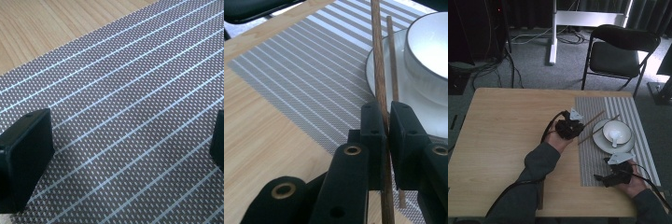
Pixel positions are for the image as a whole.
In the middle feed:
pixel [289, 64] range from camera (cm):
30
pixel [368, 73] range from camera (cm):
23
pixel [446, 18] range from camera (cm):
21
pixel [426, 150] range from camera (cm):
7
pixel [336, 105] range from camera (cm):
25
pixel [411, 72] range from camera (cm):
19
